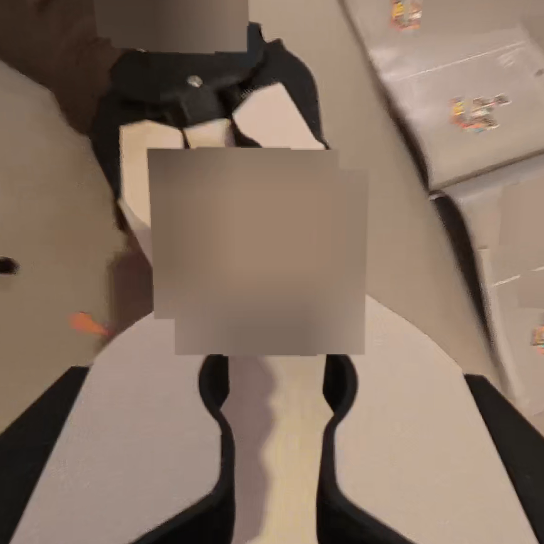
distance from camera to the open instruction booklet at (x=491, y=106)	376 millimetres
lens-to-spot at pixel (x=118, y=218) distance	347 millimetres
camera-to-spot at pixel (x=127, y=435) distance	79 millimetres
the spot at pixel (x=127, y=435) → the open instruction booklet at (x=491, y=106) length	376 millimetres
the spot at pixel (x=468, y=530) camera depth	64 millimetres
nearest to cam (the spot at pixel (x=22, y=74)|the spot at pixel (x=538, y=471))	the spot at pixel (x=538, y=471)
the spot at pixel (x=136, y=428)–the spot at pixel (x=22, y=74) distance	357 millimetres
